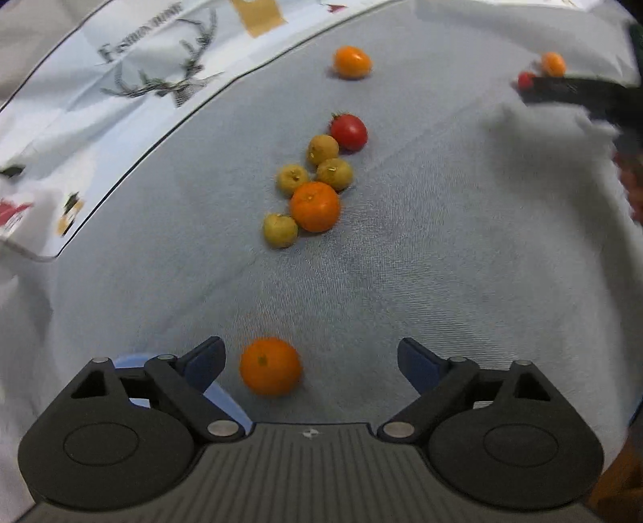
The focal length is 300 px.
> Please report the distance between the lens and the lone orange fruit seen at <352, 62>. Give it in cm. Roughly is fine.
~25 centimeters.
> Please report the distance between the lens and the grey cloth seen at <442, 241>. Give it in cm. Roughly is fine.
~20 centimeters.
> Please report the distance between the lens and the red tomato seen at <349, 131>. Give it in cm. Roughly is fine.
~23 centimeters.
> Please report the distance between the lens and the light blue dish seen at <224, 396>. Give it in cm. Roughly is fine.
~17 centimeters.
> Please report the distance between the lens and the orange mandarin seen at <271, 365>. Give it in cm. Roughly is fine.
~17 centimeters.
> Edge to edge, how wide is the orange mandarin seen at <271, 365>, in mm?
~38 millimeters.
